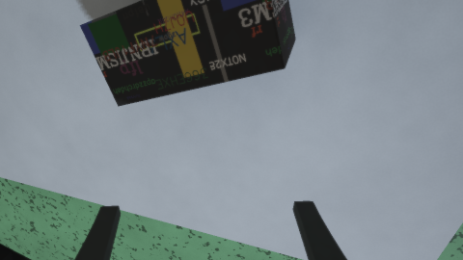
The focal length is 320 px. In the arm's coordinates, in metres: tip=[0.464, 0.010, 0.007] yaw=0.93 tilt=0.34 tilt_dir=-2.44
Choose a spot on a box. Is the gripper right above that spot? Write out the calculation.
Box: pixel (198, 32)
Spot straight below the gripper: (253, 107)
Error right in the picture ≈ -0.016 m
Error up in the picture ≈ 0.052 m
Picture right, in the arm's axes = (cos(yaw), sin(yaw)) = (cos(0.93), sin(0.93)) = (0.598, 0.802)
Picture up, in the arm's axes = (-sin(yaw), cos(yaw)) = (-0.802, 0.598)
Move = error right × picture right + error up × picture up = -0.016 × (0.598, 0.802) + 0.052 × (-0.802, 0.598) = (-0.051, 0.018) m
New position = tip + move = (0.464, 0.010) + (-0.051, 0.018) = (0.413, 0.028) m
Distance to move = √((-0.051)² + 0.018²) = 0.054 m
Lined up (within 0.02 m)? 0.054 ≥ 0.02, so no
